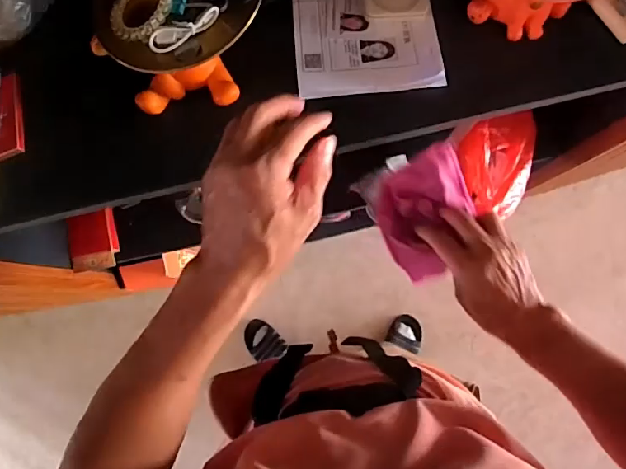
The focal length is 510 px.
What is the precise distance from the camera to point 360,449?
1.175ft

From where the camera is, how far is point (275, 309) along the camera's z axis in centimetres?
144.5

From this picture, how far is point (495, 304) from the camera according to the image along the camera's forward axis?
0.459 m

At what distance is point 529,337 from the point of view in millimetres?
449

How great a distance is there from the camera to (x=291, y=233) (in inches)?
14.18

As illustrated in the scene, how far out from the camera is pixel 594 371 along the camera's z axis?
40.1cm

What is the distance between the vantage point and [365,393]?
17.01 inches

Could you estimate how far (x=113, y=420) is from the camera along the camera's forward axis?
0.349 metres

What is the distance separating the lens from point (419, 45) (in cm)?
48.0
